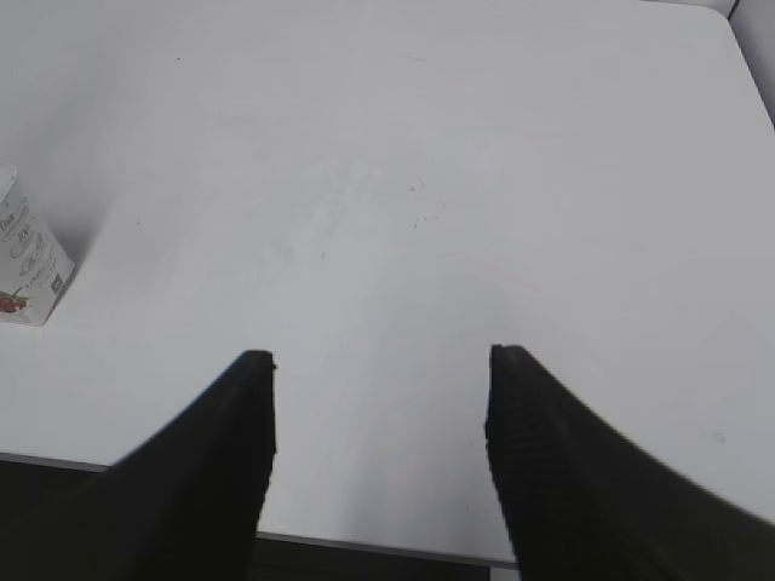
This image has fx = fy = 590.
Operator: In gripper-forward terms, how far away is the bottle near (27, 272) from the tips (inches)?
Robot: 9.3 inches
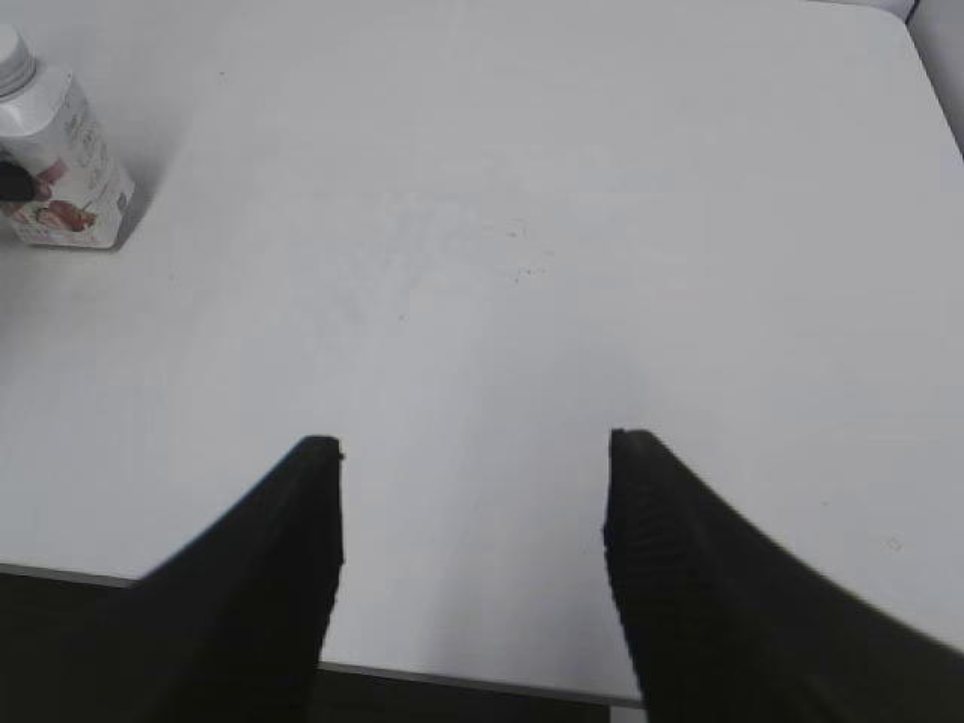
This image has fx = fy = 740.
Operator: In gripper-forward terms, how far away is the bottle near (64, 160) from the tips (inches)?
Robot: 11.6 inches
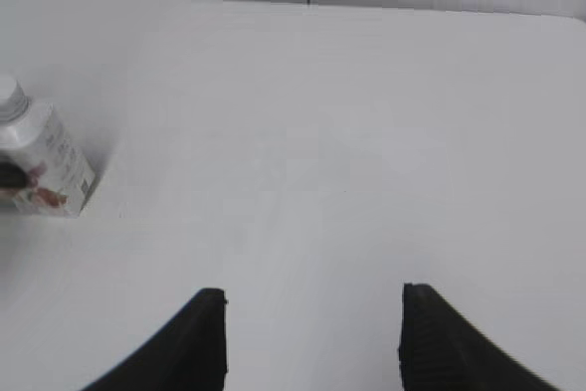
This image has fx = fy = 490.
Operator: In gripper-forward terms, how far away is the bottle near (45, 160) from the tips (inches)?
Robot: 11.5 inches
